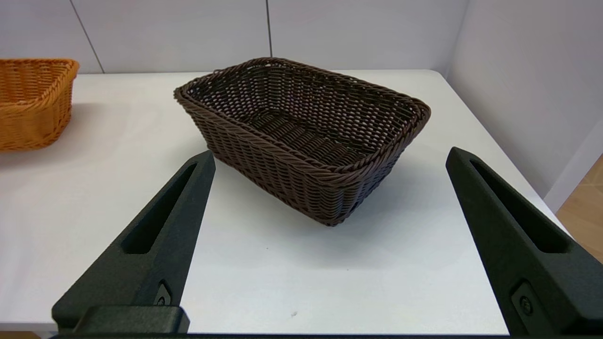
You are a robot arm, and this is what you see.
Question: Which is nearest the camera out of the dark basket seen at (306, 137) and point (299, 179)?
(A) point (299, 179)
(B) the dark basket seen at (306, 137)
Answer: (A)

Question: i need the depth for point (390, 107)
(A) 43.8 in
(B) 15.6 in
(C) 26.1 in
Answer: (B)

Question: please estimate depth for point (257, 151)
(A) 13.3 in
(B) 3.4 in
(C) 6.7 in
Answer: (A)

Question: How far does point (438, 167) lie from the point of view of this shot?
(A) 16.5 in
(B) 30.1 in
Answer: (A)

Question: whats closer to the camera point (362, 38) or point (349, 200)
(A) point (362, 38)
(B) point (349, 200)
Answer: (B)

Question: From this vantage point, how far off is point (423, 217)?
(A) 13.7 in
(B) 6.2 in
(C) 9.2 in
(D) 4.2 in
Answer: (A)

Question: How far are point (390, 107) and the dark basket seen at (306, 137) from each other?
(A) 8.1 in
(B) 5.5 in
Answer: (B)

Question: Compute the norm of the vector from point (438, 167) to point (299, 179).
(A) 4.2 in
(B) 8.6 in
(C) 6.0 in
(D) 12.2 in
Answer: (B)

